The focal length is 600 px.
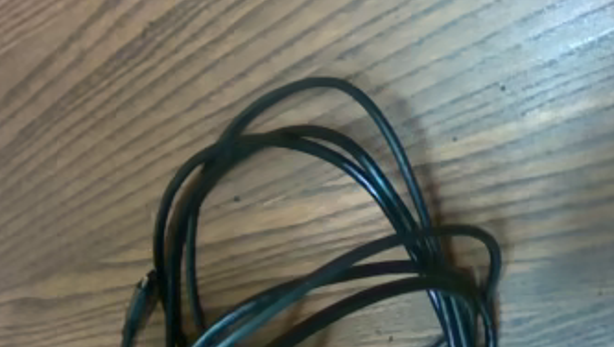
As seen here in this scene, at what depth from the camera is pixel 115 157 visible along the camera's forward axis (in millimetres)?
303

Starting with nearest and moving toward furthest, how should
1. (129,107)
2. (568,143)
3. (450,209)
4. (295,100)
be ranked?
(568,143) < (450,209) < (295,100) < (129,107)

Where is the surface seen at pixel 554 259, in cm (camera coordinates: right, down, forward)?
(9.2, 3.2, 21.4)

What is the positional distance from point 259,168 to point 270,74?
41 millimetres

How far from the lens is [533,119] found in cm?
21.2

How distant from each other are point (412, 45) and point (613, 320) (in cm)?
12.6

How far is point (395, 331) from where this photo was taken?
24.7 cm

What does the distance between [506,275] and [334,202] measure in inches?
2.97

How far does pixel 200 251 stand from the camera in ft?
0.941

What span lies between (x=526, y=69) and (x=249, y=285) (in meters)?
0.152

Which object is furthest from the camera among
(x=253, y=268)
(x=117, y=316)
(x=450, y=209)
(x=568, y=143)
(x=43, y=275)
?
(x=43, y=275)

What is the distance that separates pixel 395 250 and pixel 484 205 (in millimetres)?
41

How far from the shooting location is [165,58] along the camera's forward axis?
28.2cm

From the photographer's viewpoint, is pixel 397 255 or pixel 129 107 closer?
pixel 397 255

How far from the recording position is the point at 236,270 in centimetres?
27.9

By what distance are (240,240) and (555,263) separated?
0.449 ft

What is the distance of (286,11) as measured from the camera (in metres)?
0.251

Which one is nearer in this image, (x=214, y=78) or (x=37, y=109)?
(x=214, y=78)

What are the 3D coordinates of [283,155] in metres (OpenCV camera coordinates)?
(-0.010, -0.007, 0.260)

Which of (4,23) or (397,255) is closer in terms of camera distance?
(397,255)

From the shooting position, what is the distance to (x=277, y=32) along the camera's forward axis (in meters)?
0.254

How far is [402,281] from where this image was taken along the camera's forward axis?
23.0cm

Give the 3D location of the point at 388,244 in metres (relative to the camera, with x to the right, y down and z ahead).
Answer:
(0.032, 0.028, 0.232)
